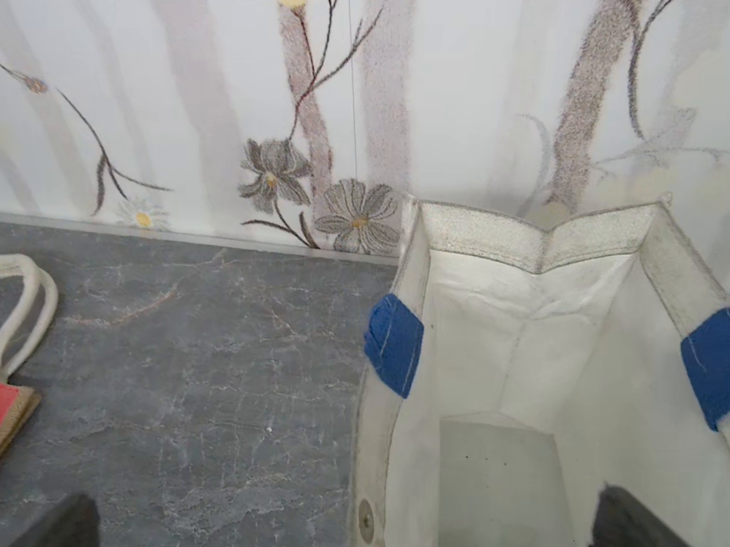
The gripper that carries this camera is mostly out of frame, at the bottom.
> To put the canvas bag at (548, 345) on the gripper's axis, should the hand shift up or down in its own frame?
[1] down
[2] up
[1] down
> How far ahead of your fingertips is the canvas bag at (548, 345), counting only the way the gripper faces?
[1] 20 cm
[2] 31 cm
[1] 20 cm
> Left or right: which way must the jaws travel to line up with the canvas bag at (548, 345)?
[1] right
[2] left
[1] right
